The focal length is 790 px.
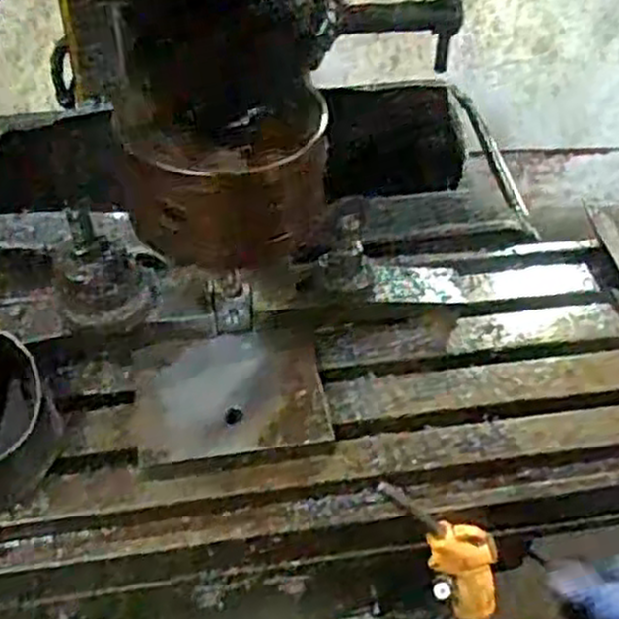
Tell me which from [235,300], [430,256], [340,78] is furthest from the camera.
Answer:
[340,78]

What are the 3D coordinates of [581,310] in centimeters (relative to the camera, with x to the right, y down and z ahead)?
(22.1, 0.1, 63.7)

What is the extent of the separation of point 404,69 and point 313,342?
1277 mm

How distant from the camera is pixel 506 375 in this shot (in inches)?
23.68

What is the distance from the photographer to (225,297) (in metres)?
0.571

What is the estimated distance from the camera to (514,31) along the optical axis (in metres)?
1.792

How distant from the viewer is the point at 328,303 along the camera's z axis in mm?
612

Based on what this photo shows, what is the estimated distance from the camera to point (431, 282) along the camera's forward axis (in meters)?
0.606

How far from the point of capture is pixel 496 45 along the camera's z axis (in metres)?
1.830

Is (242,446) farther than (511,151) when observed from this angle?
No

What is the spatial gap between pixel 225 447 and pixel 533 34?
1564 mm

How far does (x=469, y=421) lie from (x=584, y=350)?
0.111m

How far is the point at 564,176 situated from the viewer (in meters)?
2.083

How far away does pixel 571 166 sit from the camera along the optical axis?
6.768ft

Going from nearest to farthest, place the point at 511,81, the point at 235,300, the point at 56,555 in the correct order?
the point at 56,555 < the point at 235,300 < the point at 511,81

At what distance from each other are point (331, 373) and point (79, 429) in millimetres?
182

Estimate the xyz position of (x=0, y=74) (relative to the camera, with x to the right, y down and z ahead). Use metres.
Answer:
(-0.662, -0.504, 1.673)

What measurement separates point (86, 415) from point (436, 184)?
46.3 cm

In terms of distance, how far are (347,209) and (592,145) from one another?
156.9 centimetres

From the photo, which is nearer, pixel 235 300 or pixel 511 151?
pixel 235 300

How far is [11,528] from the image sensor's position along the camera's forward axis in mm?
500

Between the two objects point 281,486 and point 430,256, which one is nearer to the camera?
point 281,486

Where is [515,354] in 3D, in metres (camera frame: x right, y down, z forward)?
(0.159, 0.034, 0.608)
